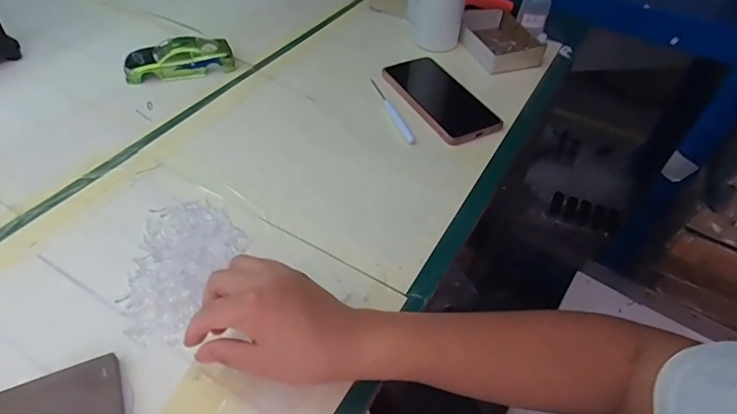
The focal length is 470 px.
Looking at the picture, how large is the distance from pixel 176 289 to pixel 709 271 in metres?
0.82

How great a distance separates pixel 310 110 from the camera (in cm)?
54.6

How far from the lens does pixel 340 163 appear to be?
1.641 feet

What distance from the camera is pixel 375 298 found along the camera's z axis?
38.7 cm

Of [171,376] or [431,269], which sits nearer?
[171,376]

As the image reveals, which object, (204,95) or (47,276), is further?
(204,95)

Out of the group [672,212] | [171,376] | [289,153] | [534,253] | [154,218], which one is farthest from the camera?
[534,253]

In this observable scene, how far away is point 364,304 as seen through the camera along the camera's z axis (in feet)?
1.26

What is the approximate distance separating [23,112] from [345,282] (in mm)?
417

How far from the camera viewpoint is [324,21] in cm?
69.7

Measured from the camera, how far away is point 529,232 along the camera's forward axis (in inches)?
43.22

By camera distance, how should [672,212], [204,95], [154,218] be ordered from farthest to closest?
1. [672,212]
2. [204,95]
3. [154,218]

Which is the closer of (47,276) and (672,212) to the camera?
(47,276)

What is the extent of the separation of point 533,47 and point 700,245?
0.44 m

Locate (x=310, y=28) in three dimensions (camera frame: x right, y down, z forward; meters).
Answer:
(-0.084, -0.258, 0.675)

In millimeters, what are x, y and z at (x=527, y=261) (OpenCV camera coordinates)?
(376, 129, 1102)

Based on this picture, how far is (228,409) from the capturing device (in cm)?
32.2

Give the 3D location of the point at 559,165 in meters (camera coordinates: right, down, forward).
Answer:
(0.491, -0.106, 1.203)

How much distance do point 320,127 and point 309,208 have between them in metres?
0.12

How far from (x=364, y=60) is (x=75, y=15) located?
1.334ft

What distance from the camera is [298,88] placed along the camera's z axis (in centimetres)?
57.0

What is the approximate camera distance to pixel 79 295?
14.66 inches

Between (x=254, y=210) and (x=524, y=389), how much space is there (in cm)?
27.4
